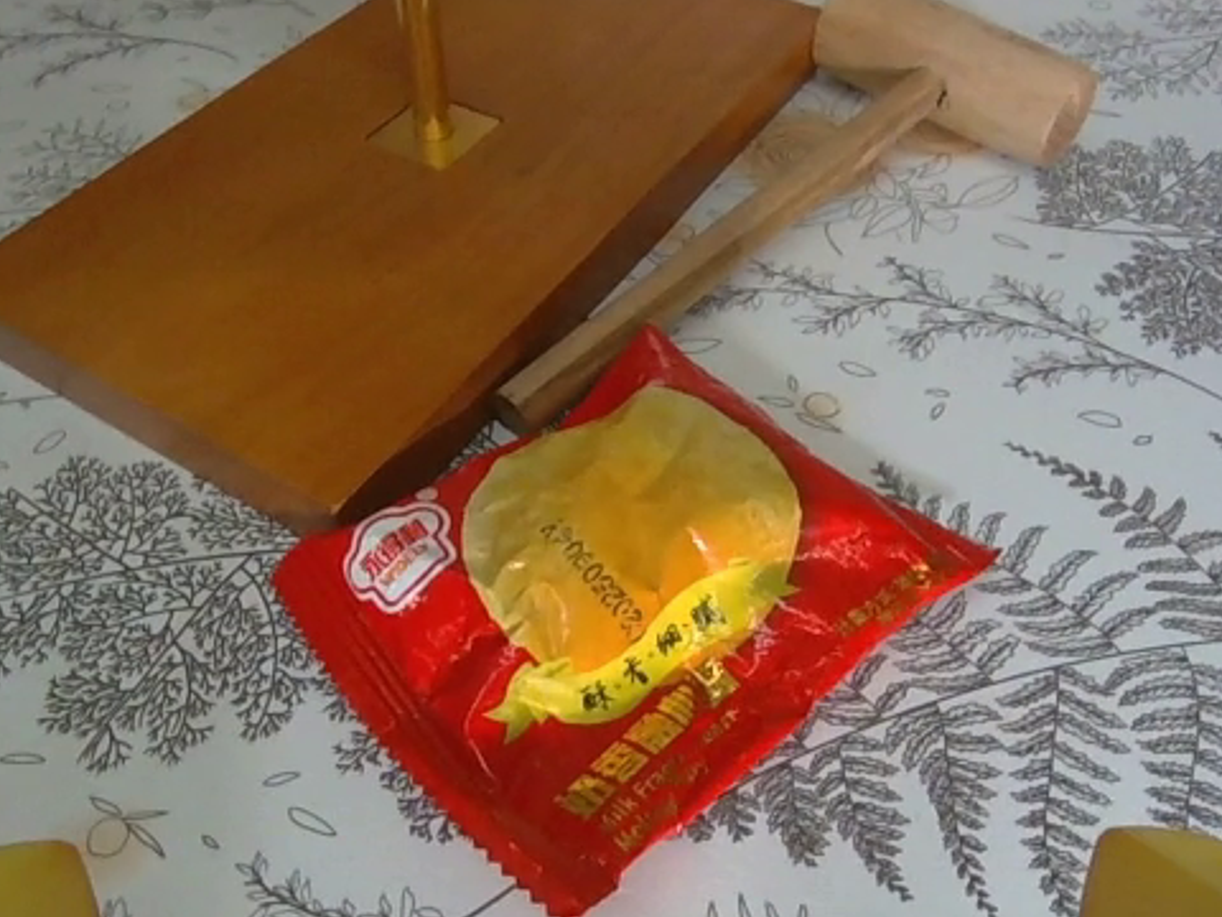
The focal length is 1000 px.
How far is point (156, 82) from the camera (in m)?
0.301
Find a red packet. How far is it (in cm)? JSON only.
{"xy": [579, 635], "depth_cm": 16.4}
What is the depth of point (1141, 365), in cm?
22.0
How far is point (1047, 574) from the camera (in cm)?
18.7
